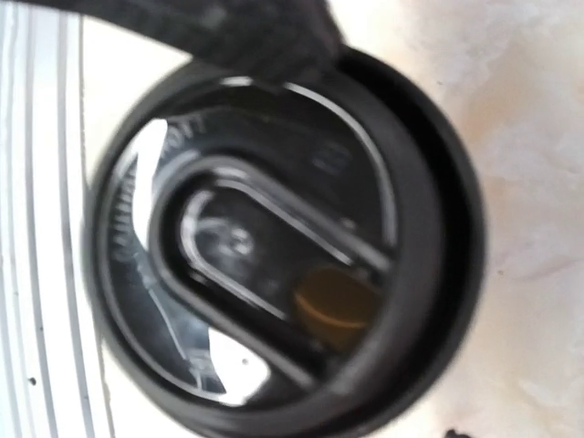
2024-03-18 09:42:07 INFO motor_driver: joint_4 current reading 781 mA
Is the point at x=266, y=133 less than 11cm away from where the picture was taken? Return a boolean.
true
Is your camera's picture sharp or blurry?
Somewhat blurry.
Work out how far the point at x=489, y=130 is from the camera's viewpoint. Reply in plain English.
Depth: 18.2cm.
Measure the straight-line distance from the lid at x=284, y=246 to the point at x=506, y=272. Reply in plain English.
About 13.0cm apart.
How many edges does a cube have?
A cube has 12 edges.
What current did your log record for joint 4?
The log recorded a current of 781 mA for joint 4.
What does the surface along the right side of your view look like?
Pale cream with a marbled pattern.
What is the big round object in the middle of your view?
It is a black plastic lid, like the kind on a takeaway coffee cup.
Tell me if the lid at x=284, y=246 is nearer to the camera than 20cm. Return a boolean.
true
